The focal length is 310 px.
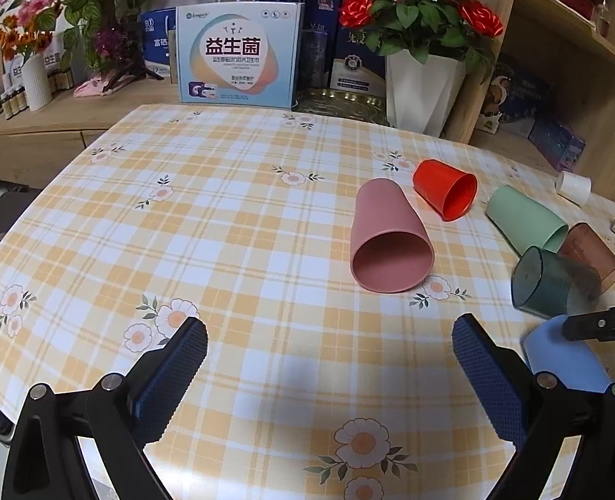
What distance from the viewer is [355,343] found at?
0.772 ft

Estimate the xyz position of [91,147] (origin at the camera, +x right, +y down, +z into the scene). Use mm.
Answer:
(-380, -168, 410)

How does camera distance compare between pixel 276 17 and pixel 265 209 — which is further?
pixel 276 17

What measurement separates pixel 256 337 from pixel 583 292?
1.037 ft

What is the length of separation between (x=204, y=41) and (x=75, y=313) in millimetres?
570

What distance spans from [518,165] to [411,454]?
0.59m

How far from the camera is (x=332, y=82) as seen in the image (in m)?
0.71

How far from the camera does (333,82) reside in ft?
2.35

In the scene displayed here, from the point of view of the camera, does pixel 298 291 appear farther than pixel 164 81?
No

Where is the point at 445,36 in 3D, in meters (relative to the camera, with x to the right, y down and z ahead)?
(0.206, -0.324, 0.346)

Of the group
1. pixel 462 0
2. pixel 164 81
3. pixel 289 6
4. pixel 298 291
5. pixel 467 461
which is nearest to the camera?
pixel 467 461

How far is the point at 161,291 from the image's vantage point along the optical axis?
0.819 feet

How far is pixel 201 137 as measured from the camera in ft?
1.45

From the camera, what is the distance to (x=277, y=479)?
0.16 meters

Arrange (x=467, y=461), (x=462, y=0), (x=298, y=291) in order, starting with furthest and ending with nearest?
(x=462, y=0), (x=298, y=291), (x=467, y=461)

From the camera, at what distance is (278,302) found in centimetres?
25.6

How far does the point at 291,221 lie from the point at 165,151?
0.801ft

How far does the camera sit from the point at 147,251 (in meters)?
0.28

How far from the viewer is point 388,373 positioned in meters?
0.22

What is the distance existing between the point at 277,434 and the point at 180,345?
13.1 cm

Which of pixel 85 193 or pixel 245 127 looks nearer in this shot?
pixel 85 193

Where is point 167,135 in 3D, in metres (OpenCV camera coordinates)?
(-0.233, -0.183, 0.440)

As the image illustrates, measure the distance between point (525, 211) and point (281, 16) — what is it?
54.0cm
